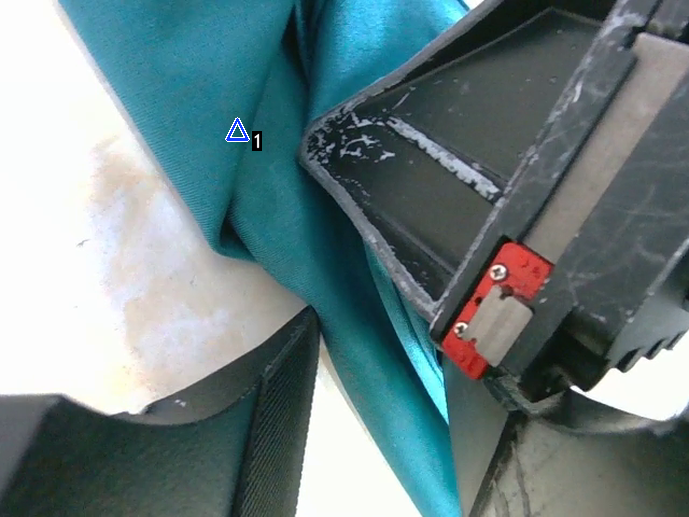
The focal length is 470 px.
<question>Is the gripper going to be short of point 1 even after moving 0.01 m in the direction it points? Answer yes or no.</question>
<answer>yes</answer>
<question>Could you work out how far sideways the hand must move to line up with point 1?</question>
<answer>0.038 m left</answer>
